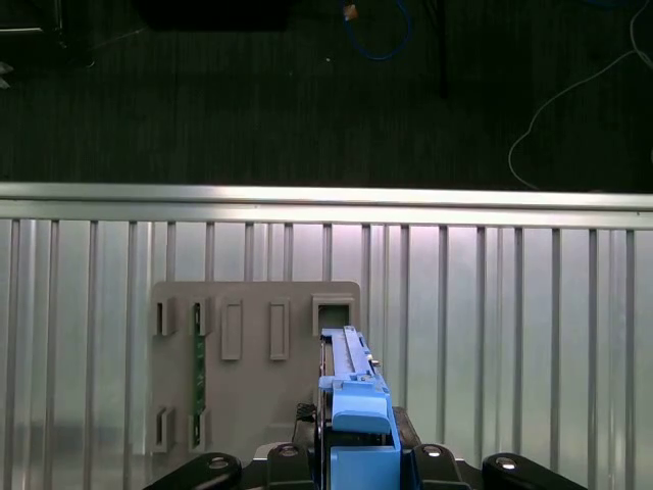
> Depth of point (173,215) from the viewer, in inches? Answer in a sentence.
The depth is 16.0 in.
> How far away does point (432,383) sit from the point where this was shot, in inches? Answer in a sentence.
Point (432,383) sits about 16.3 in away.
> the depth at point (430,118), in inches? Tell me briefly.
Somewhere near 49.0 in.
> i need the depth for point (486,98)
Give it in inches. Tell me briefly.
Roughly 49.2 in.
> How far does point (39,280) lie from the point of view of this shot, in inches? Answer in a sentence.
Its depth is about 15.8 in.
